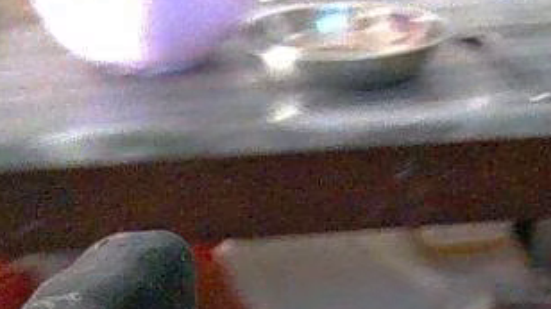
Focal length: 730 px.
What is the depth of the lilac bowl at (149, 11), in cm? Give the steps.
Real span ~ 13.2 cm
Edges: (36, 11), (247, 11)
Span in the image = 247 - 36 = 211 px
Distance from the camera = focal length * real span / span in the image = 730 * 13.2 / 211 = 45.7 cm
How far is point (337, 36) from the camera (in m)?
0.521
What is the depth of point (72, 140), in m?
0.392
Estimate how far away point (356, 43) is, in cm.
51.5
